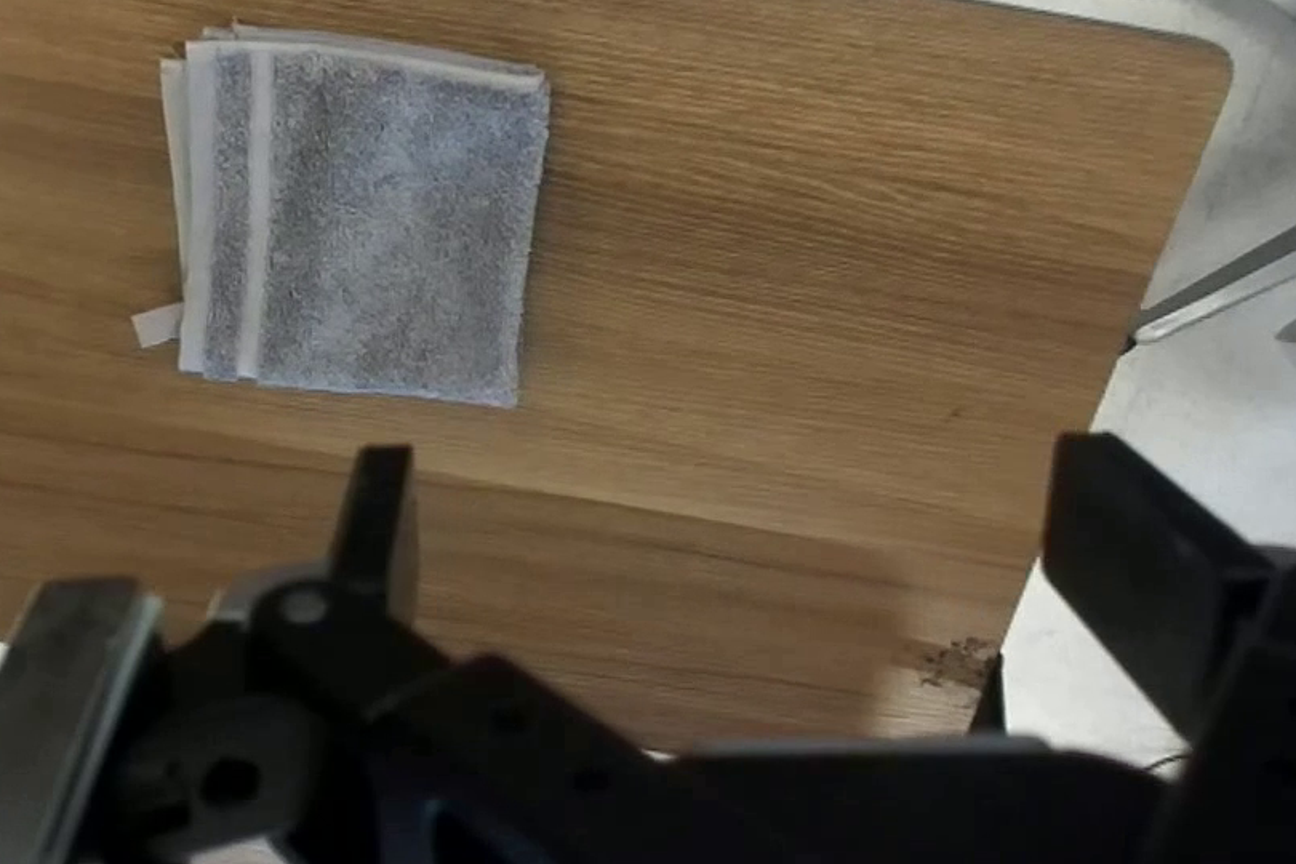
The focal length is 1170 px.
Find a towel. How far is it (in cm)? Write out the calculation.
Location: (388, 218)
Edges: (174, 199), (533, 230)
Size in pixels = sqrt((533 - 174)^2 + (230 - 199)^2) = 360 px
Actual size ≈ 16.2 cm
Distance from the camera = focal length * actual size / size in pixels = 1170 * 16.2 / 360 = 52.6 cm
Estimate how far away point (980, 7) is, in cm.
51.0
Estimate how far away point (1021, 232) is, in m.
0.55
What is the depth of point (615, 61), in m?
0.53
